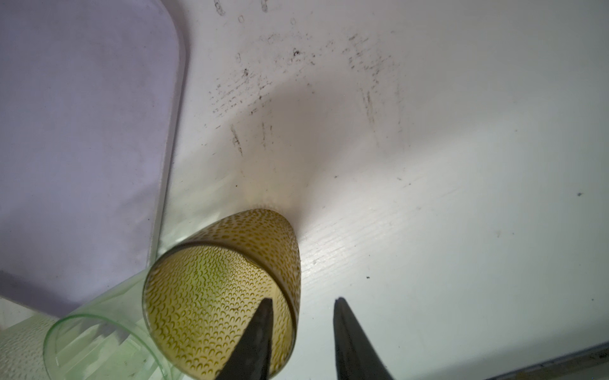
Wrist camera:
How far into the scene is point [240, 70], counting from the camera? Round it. 6 inches
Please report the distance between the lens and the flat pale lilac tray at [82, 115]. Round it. 6 inches
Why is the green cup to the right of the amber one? The green cup is actually to the left of the amber one.
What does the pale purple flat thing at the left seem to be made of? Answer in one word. Plastic
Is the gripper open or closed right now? The gripper is open, with a gap between its two dark fingers.
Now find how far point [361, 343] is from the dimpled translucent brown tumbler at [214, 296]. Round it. 4 inches
